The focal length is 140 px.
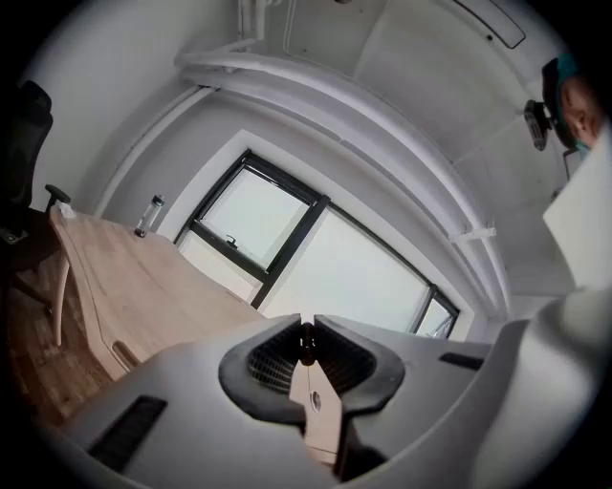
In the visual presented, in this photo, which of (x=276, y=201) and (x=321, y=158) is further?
(x=276, y=201)

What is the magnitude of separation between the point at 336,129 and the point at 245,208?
1.003 metres

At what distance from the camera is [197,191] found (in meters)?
1.014

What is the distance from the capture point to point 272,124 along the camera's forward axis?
1.049 meters

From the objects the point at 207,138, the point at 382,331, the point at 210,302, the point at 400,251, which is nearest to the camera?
the point at 382,331

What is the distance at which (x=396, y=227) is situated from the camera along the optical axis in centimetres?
108.7

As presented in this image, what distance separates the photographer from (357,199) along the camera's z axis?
3.533 ft

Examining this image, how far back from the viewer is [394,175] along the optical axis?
88.9 centimetres

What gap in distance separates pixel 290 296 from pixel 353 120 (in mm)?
1439

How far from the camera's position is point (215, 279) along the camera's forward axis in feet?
3.778

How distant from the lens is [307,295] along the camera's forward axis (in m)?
1.268

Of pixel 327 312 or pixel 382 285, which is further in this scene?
pixel 382 285

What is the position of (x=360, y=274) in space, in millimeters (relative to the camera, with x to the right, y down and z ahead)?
(540, 301, 1364)

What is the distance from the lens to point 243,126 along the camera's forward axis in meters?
1.011

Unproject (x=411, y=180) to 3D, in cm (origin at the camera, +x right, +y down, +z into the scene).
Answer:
(74.5, -45.3, 83.2)

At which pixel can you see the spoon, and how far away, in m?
(306, 345), 0.088 m

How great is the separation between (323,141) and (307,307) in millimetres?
1449

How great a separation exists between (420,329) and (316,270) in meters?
1.659
